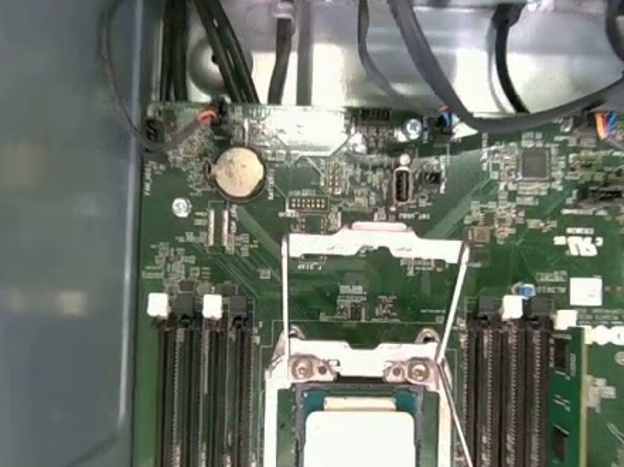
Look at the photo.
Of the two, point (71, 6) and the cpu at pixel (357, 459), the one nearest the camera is point (71, 6).
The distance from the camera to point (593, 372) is 22.3 cm.
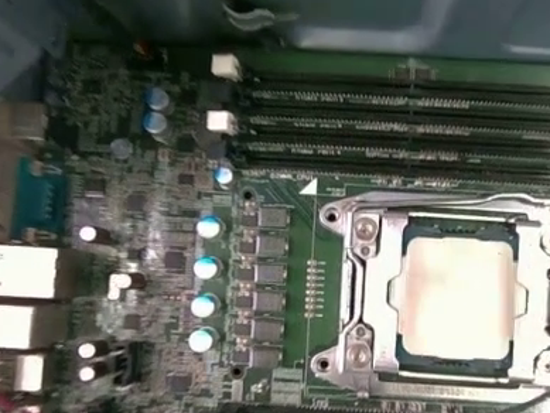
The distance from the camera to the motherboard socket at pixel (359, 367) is 20.0 cm.
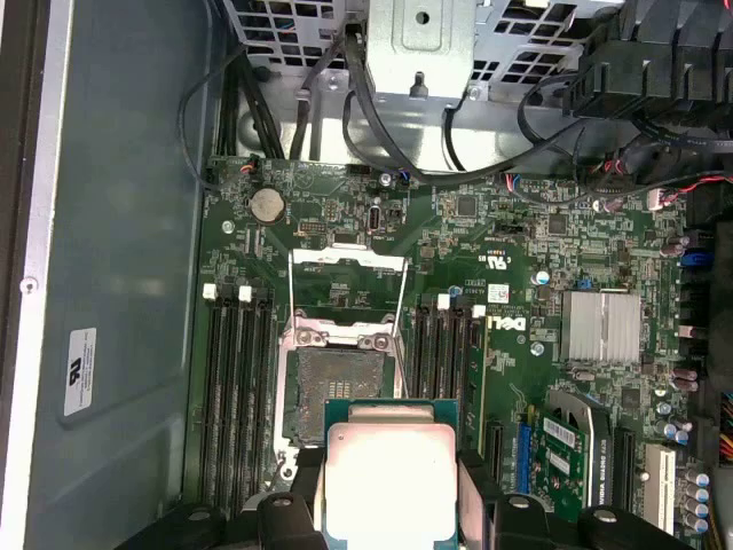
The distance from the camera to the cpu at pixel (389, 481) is 14.5 cm.
